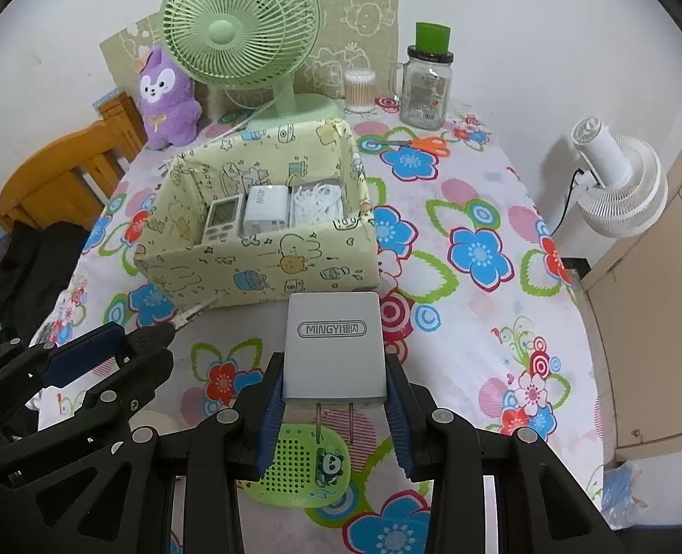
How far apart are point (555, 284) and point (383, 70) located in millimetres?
483

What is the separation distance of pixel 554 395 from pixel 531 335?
6.9 cm

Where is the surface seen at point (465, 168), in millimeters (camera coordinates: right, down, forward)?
(183, -160, 375)

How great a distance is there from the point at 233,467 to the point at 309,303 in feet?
0.233

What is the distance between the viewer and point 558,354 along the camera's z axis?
9.05 inches

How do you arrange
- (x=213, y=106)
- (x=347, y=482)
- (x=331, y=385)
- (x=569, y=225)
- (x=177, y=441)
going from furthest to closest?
(x=569, y=225) > (x=213, y=106) > (x=347, y=482) > (x=331, y=385) > (x=177, y=441)

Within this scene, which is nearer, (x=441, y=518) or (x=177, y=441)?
(x=441, y=518)

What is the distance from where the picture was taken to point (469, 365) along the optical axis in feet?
0.770

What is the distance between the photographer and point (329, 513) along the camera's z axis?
17.6cm

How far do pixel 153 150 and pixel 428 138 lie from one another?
54.1cm

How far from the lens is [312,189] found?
1.050 feet

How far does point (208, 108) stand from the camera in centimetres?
50.0

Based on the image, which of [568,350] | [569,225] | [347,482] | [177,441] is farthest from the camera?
[569,225]

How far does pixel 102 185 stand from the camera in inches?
22.61

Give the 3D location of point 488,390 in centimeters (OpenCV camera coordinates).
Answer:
(13.4, 10.1, 22.1)

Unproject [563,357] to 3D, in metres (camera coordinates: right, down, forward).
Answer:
(0.235, 0.081, 0.227)

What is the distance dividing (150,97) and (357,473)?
25.29 inches

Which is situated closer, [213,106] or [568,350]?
[568,350]

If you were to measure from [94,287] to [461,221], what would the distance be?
0.502 m

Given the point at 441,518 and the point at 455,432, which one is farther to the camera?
the point at 455,432

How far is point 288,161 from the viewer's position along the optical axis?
301 millimetres

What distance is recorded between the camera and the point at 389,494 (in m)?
0.183

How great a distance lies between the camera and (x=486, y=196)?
1.130 ft
